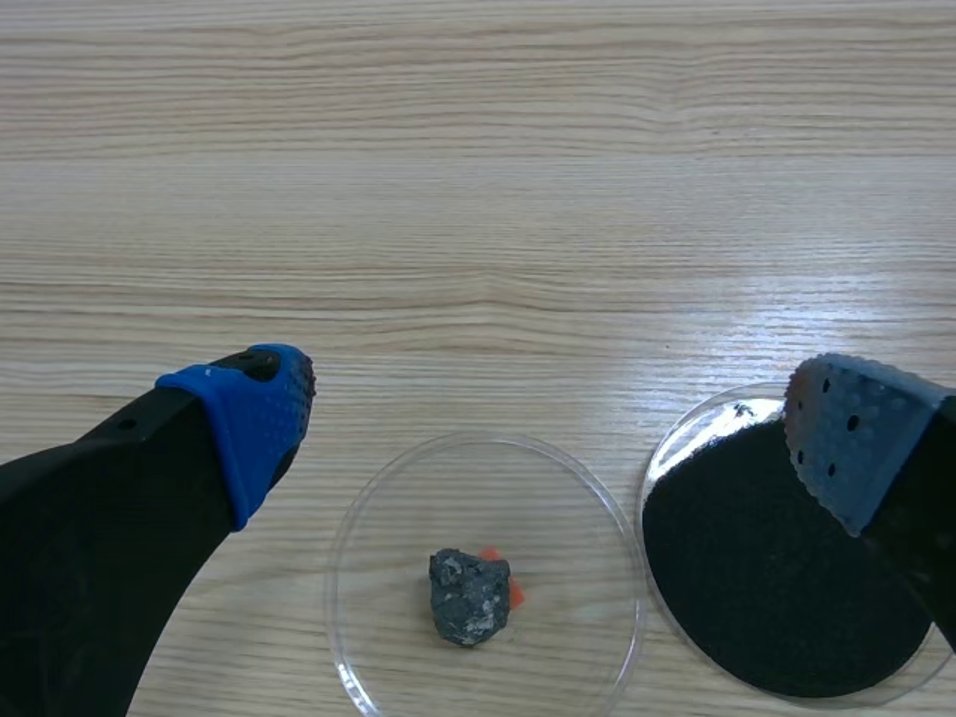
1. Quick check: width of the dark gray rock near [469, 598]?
22 mm.
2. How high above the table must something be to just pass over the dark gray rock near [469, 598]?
26 mm.
